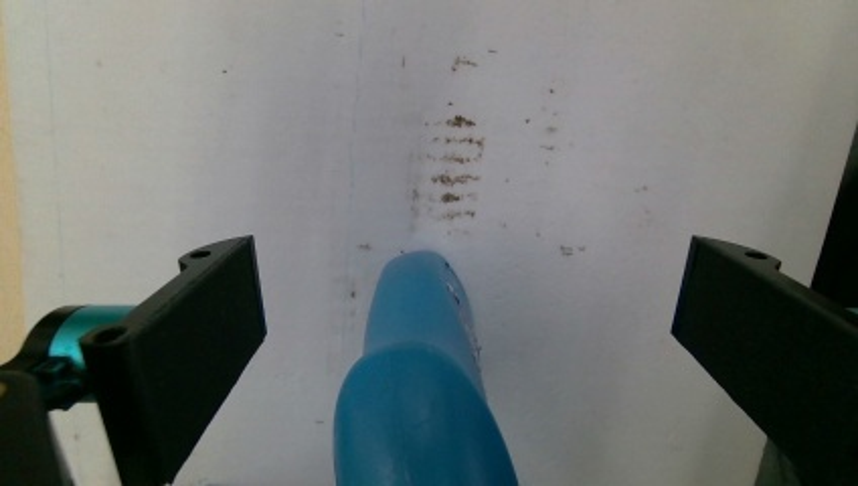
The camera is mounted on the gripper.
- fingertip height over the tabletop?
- ~15.6 cm
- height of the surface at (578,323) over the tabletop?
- ~0.0 cm
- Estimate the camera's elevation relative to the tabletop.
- ~26.5 cm
